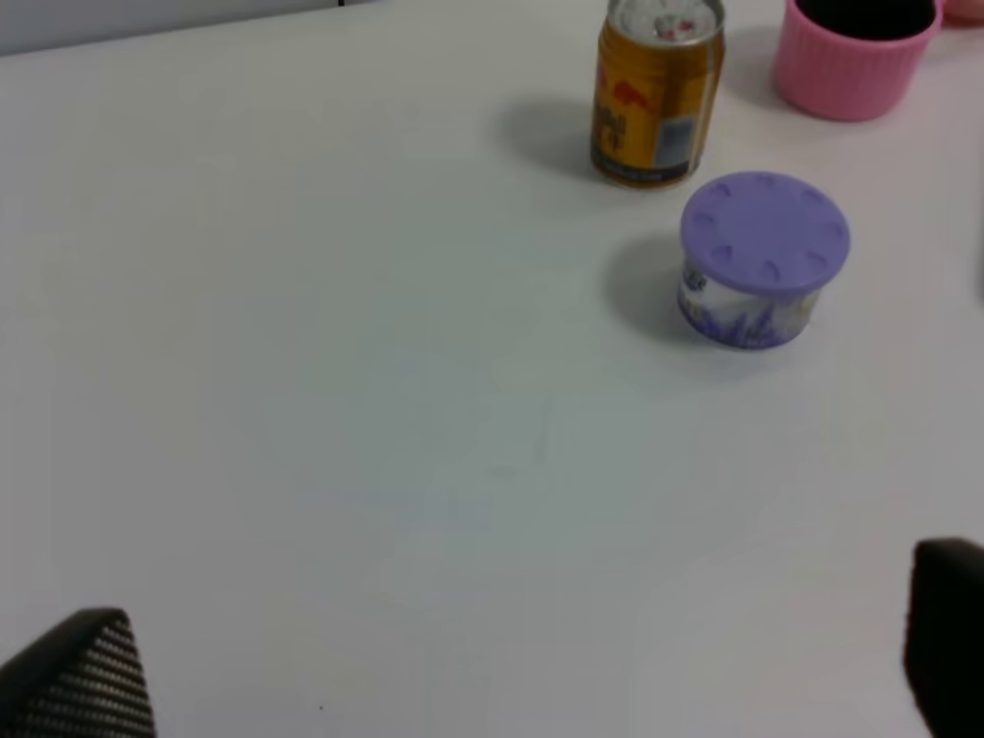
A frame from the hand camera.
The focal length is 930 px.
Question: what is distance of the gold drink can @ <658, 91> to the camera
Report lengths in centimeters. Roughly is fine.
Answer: 48 cm.

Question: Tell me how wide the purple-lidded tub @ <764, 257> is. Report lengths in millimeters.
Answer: I'd put it at 73 mm.

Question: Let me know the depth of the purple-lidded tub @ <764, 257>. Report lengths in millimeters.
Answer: I'd say 434 mm.

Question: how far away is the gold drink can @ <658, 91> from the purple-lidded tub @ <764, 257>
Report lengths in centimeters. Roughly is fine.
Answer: approx 11 cm

